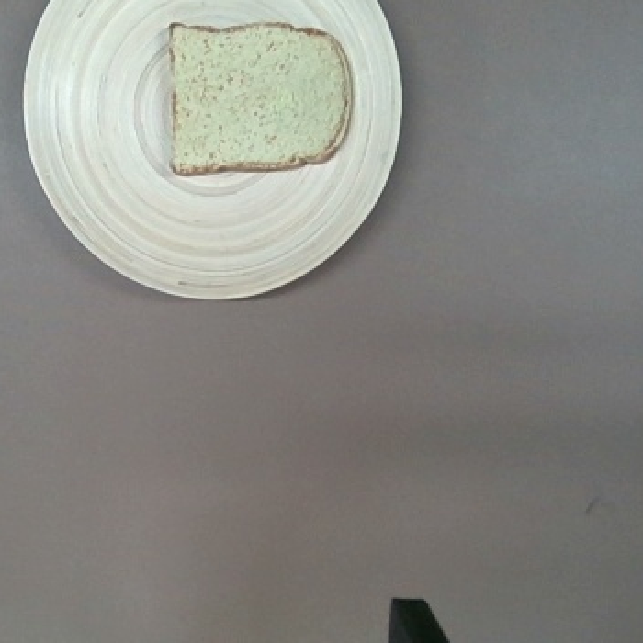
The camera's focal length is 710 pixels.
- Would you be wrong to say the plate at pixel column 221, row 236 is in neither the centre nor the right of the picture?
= no
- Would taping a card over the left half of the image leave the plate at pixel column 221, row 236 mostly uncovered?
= no
